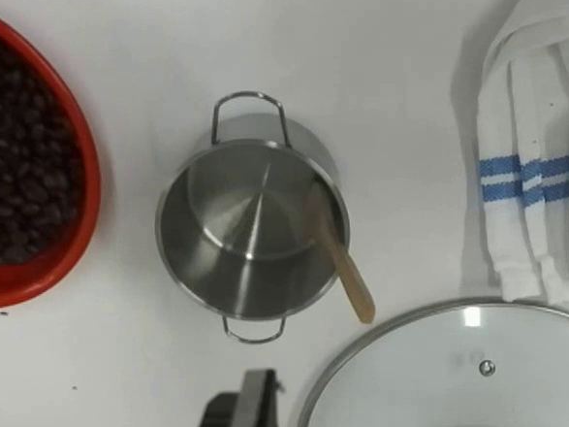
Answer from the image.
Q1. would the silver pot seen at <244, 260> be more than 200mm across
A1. no

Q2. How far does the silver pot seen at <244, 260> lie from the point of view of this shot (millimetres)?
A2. 419mm

